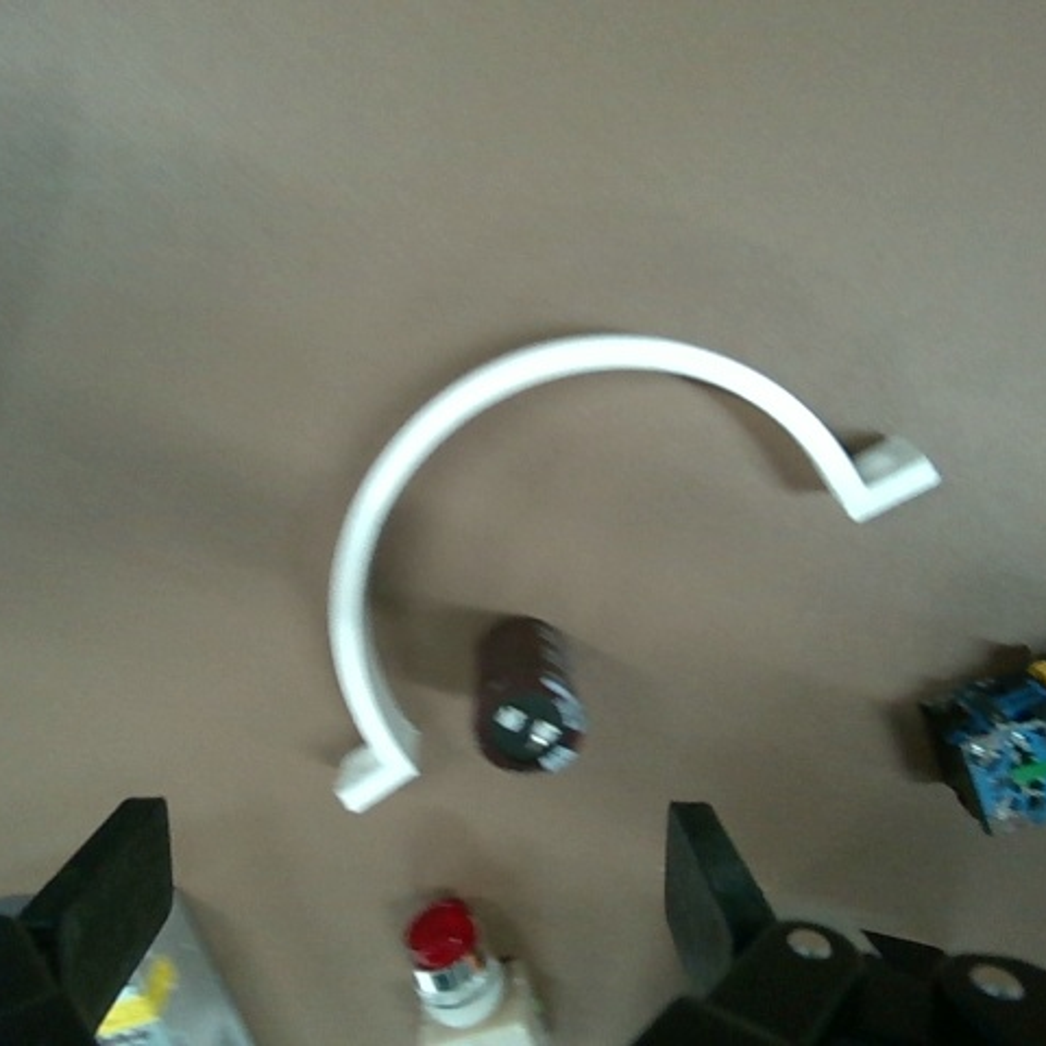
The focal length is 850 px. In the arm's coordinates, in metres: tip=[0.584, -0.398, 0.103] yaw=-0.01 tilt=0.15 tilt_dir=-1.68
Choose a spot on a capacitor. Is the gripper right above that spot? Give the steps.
Capacitor: pixel (530, 718)
Where the gripper would land: (443, 648)
Error right in the picture ≈ 0.025 m
Error up in the picture ≈ -0.001 m
Picture right, in the arm's axes = (cos(yaw), sin(yaw)) = (cos(-0.01), sin(-0.01)) = (1.000, -0.010)
Picture up, in the arm's axes = (-sin(yaw), cos(yaw)) = (0.010, 1.000)
Move = error right × picture right + error up × picture up = 0.025 × (1.000, -0.010) + (-0.001) × (0.010, 1.000) = (0.025, -0.001) m
Goal = tip + move = (0.584, -0.398) + (0.025, -0.001) = (0.609, -0.399) m
Length of the move = √(0.025² + (-0.001)²) = 0.025 m
Lined up (within 0.02 m)? 0.025 ≥ 0.02, so no
